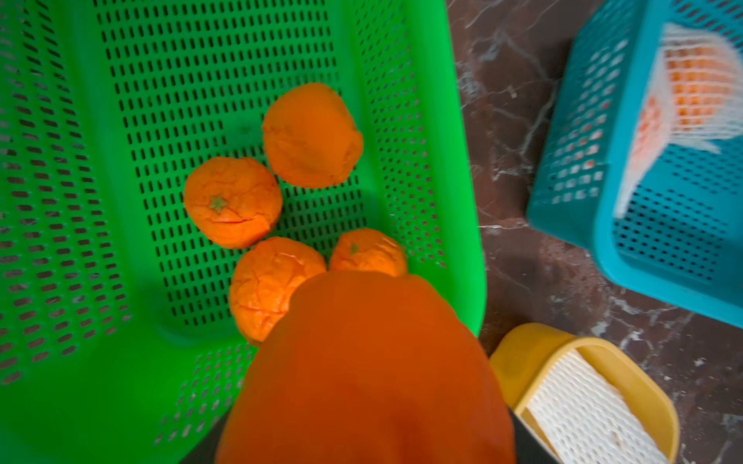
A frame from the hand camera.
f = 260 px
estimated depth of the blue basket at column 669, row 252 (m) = 0.293
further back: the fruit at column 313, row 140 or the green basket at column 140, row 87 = green basket
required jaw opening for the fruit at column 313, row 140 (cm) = 6.1
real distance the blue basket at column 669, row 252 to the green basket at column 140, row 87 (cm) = 53.5
